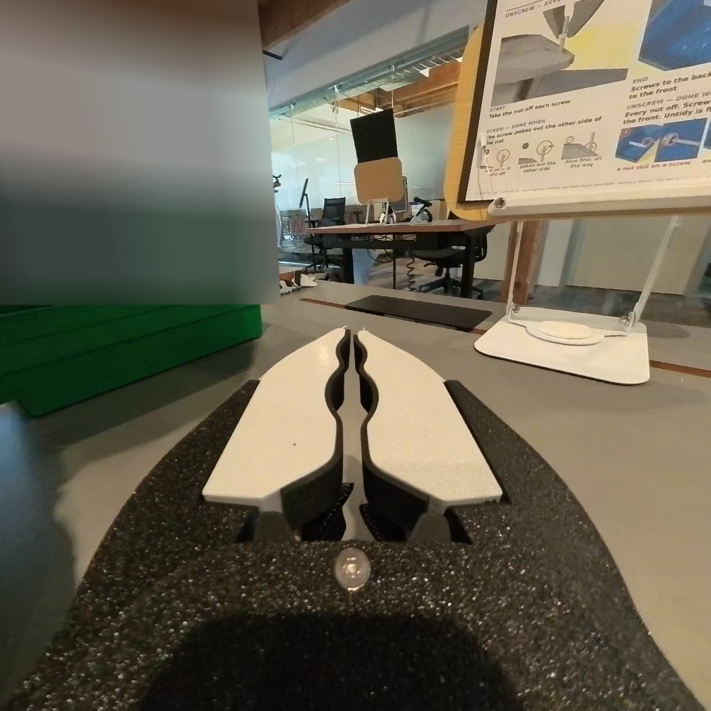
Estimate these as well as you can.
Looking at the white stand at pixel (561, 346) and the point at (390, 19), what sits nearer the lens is the white stand at pixel (561, 346).
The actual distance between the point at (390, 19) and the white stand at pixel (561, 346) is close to 479.4 cm.
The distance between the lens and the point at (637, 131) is 31.0 cm.
